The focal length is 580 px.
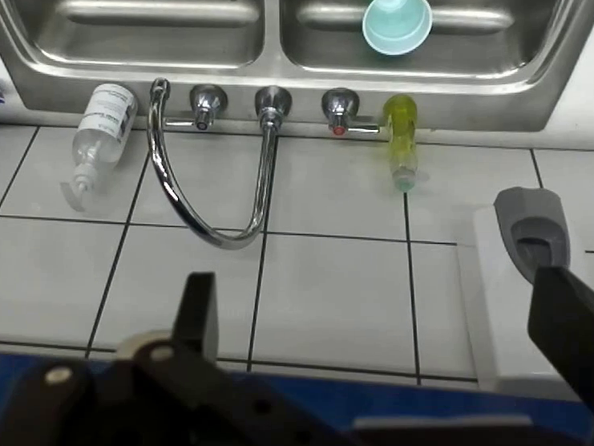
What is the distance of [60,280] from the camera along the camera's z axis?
2.552 ft

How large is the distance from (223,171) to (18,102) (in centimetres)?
36.2

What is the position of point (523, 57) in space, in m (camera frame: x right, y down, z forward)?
(0.324, -0.238, 0.863)

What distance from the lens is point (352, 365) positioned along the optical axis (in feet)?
2.326

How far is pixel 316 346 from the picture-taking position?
72.4 centimetres

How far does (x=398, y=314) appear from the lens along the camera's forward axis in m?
0.758

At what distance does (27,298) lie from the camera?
0.758 metres

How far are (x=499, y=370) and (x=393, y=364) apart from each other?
0.126m

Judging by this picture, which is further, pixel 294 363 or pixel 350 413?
pixel 294 363

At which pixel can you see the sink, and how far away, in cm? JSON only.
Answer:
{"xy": [270, 15], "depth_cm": 80.0}

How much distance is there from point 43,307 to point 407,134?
563 millimetres

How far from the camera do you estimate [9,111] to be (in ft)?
3.144

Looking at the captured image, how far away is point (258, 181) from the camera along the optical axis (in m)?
0.829

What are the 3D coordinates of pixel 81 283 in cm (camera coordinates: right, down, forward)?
(-29.2, 8.2, 77.5)

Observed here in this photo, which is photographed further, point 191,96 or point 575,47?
point 191,96

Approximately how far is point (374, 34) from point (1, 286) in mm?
618

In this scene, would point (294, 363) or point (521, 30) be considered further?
point (521, 30)

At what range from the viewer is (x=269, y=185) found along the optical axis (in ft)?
2.950
